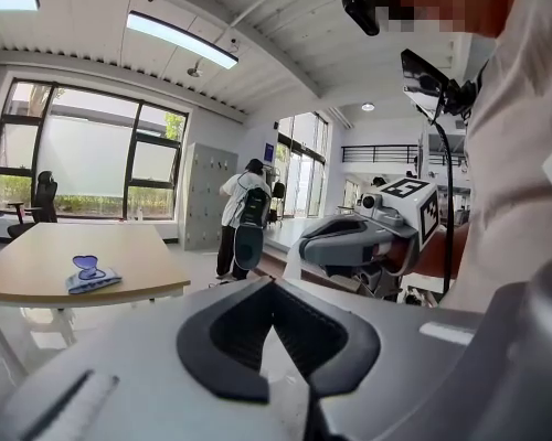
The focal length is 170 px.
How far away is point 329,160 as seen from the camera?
5634 mm

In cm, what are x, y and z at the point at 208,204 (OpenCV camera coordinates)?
(-127.1, -28.2, 296.2)

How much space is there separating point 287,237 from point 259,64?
10.624 ft

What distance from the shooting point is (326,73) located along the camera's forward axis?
1.754 metres

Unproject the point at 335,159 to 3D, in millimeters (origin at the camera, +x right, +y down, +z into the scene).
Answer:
(2242, -2261, 5784)

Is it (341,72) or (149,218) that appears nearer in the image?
(341,72)

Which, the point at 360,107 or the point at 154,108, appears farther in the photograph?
the point at 360,107

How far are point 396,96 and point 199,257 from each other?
12.488 feet

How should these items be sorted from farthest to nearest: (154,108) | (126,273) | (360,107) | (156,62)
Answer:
(360,107)
(154,108)
(156,62)
(126,273)

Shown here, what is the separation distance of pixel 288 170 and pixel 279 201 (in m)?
1.095

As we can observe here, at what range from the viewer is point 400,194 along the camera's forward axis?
186mm

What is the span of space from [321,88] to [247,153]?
2.330 m

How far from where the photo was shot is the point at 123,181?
231.6cm

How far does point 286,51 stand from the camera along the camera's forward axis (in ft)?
4.678

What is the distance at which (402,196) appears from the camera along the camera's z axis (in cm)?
17.9

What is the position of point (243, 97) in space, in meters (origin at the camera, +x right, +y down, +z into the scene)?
(-0.637, -2.413, 2.701)

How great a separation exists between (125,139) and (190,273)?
8.793ft

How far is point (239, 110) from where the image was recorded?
329.1 centimetres

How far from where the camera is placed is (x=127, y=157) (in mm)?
2252

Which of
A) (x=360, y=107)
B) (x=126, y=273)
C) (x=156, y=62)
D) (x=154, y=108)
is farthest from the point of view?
(x=360, y=107)

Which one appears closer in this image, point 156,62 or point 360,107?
point 156,62

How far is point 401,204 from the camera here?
0.588 feet

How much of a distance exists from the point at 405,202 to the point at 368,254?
7.9 centimetres
